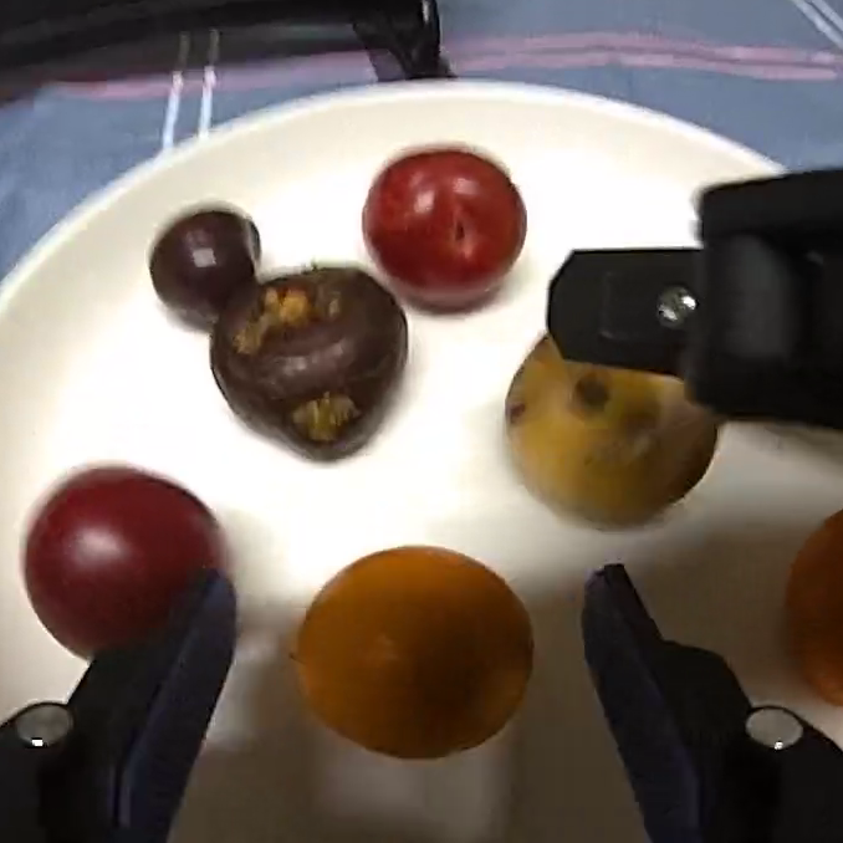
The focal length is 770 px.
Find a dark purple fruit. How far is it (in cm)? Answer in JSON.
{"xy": [208, 253], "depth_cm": 17.9}
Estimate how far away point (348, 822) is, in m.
0.123
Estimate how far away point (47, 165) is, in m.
0.241
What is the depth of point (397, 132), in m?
0.215
